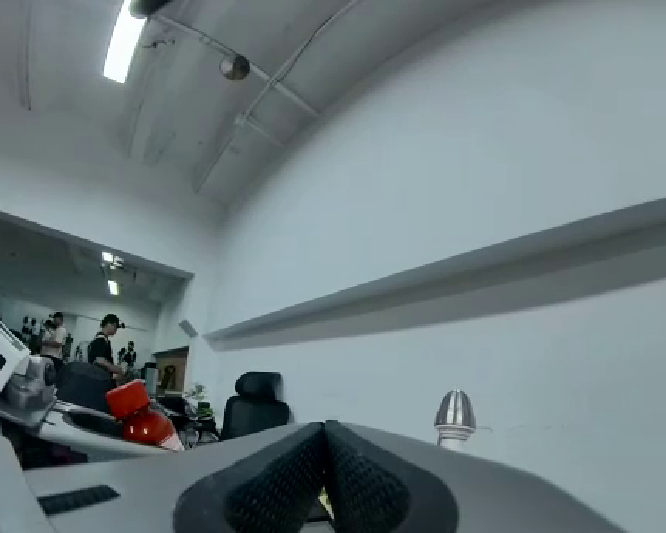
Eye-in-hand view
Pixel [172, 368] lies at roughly 353.8cm from the camera.
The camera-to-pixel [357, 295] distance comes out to 98.2cm.
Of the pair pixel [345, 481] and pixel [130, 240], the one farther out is pixel [130, 240].
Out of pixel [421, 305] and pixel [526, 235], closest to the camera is pixel [526, 235].
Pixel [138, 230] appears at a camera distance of 205.1cm.
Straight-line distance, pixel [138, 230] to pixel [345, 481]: 289.2cm.
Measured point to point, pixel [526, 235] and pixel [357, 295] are 64.5cm apart.
